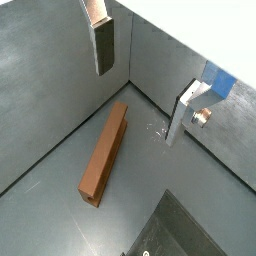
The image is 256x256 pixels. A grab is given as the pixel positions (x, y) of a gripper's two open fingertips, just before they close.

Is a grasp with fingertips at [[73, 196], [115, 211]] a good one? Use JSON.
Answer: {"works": false, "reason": "off_balance"}

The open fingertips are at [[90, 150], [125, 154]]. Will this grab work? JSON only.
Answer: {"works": true}

